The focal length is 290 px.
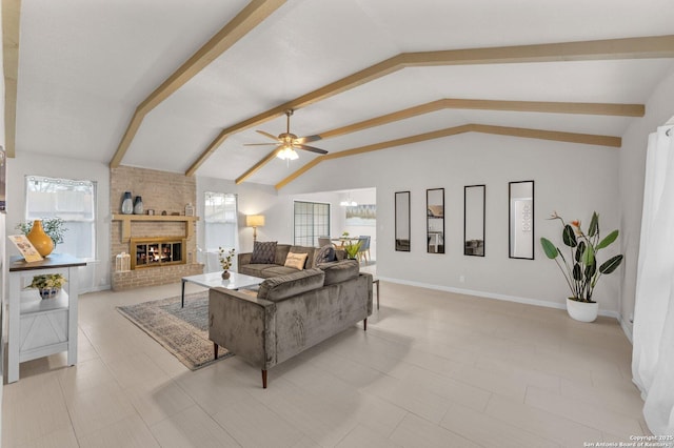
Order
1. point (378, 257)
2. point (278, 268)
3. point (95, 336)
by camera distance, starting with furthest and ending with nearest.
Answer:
1. point (378, 257)
2. point (278, 268)
3. point (95, 336)

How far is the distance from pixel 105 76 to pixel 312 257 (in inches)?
156

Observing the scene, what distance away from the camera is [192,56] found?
3.16m

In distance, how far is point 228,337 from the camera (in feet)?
8.93

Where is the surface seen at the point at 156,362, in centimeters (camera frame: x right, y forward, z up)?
(-175, 281, -135)

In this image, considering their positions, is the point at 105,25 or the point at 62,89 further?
the point at 62,89

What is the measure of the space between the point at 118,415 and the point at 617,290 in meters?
5.84

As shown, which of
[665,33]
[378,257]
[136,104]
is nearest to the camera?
[665,33]

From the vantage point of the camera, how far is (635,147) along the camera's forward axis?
3.27 m

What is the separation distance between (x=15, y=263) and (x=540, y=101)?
5.69 metres

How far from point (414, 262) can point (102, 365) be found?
5.08 meters

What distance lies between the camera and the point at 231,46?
2.94 m

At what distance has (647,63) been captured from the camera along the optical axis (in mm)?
2264

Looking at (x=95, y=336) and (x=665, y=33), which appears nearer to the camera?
(x=665, y=33)

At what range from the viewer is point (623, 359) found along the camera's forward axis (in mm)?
2859

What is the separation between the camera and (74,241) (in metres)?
5.39

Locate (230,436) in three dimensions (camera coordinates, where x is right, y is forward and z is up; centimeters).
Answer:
(-69, 186, -137)

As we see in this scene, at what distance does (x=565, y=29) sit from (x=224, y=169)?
6.70m

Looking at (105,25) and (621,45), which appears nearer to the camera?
(621,45)

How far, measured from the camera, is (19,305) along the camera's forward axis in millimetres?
2467

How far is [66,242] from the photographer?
5.32m

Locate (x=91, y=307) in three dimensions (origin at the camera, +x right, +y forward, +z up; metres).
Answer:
(-3.84, 4.52, -1.31)

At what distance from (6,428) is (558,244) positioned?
6.28m
